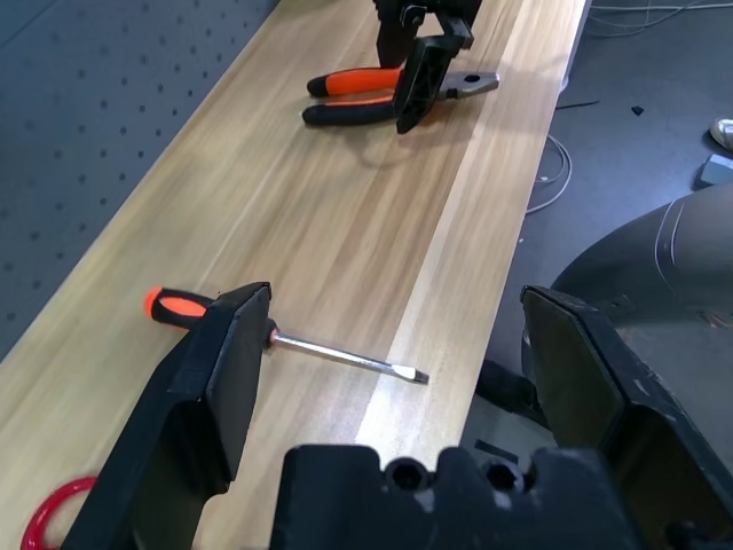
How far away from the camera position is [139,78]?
33.1cm

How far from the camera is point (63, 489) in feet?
0.808

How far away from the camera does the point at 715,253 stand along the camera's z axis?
0.981ft

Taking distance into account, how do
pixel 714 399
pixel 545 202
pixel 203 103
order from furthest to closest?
pixel 545 202
pixel 714 399
pixel 203 103

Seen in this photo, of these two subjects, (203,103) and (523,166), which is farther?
(203,103)

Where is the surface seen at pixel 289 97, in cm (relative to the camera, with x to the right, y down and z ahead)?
(-6.3, -15.2, 38.7)

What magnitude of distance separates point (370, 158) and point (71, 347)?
0.801 ft

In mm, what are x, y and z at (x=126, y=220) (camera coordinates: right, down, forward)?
(-180, -42, 342)

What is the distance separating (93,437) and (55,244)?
5.27 inches

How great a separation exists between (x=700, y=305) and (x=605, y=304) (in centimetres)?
8.0

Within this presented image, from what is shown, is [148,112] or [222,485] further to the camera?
[148,112]

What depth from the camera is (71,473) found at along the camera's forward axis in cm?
25.5

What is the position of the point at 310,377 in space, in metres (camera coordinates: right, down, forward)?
(-0.031, 0.060, 0.265)

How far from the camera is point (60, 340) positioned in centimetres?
29.9

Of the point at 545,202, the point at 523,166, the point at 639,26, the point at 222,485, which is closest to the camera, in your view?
the point at 222,485

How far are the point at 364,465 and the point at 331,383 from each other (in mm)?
206

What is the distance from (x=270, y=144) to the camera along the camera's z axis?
363mm

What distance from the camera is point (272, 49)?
16.60 inches

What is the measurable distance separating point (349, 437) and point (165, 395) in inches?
7.01

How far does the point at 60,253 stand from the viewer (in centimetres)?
31.3

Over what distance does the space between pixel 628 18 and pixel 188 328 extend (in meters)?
1.500

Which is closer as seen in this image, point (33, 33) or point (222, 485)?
point (222, 485)

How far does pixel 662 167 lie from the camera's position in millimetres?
1008
